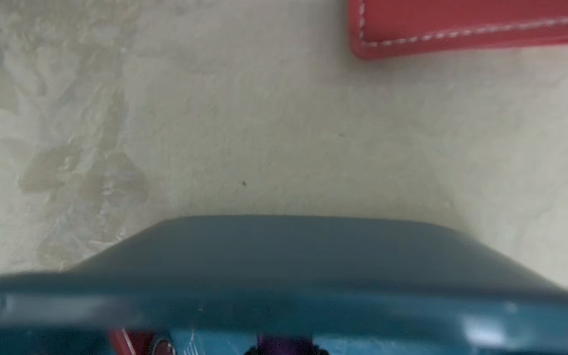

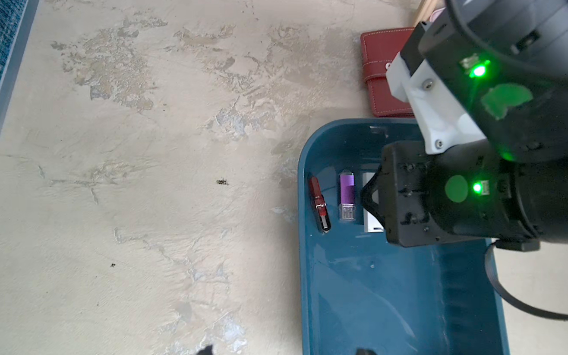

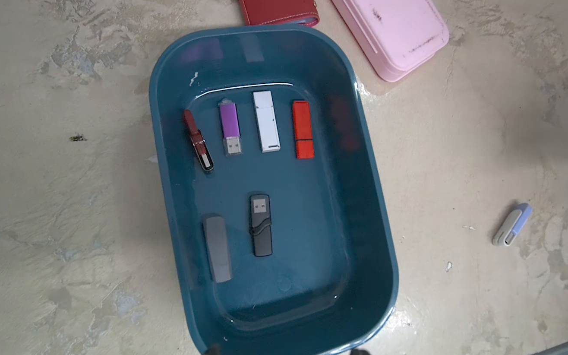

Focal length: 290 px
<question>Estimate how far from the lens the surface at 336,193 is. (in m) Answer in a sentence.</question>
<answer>The distance between the lens and the surface at 336,193 is 0.292 m.</answer>
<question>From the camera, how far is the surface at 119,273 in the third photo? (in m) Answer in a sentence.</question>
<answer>In camera coordinates, the surface at 119,273 in the third photo has a depth of 0.248 m.</answer>
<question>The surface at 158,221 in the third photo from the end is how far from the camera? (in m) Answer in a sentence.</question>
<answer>The camera sees the surface at 158,221 in the third photo from the end at a depth of 0.101 m.</answer>
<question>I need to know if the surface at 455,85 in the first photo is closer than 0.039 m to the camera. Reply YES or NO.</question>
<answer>NO.</answer>
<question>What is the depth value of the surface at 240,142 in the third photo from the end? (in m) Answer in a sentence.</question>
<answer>The distance between the camera and the surface at 240,142 in the third photo from the end comes out to 0.094 m.</answer>
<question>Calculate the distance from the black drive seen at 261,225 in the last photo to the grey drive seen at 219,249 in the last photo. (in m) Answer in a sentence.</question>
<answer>In the real scene, the black drive seen at 261,225 in the last photo and the grey drive seen at 219,249 in the last photo are separated by 0.042 m, point to point.</answer>
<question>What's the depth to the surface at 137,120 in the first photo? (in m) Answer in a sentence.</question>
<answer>The surface at 137,120 in the first photo is at a depth of 0.097 m.</answer>
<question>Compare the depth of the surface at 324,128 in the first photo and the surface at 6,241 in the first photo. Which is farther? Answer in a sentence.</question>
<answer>Between the surface at 324,128 in the first photo and the surface at 6,241 in the first photo, the greater distance from the camera belongs to the surface at 6,241 in the first photo.</answer>
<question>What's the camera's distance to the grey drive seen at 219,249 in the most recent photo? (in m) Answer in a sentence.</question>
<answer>From the look of it, the grey drive seen at 219,249 in the most recent photo is 0.256 m from the camera.</answer>
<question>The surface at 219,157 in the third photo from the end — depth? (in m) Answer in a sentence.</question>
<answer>In camera coordinates, the surface at 219,157 in the third photo from the end has a depth of 0.096 m.</answer>
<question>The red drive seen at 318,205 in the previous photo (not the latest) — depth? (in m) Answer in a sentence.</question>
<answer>From where the picture was taken, the red drive seen at 318,205 in the previous photo (not the latest) is about 0.294 m away.</answer>
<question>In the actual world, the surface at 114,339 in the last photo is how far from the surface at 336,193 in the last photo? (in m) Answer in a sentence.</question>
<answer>The Euclidean distance from the surface at 114,339 in the last photo to the surface at 336,193 in the last photo measures 0.230 m.</answer>
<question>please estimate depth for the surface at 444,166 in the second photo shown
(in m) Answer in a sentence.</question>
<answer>The range from the camera to the surface at 444,166 in the second photo shown is 0.177 m.</answer>
